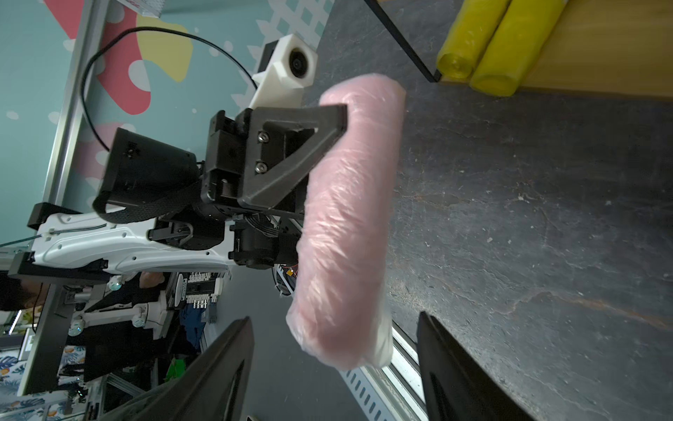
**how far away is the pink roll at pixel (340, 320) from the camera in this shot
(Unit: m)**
around 0.109 meters

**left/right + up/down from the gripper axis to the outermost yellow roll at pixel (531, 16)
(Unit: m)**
right by 0.207 meters; up by 0.141 meters

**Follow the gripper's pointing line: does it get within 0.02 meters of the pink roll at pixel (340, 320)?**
yes

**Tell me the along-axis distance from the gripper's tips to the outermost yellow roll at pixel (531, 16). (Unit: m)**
around 0.240 meters

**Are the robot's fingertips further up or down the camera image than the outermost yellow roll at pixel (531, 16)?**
down

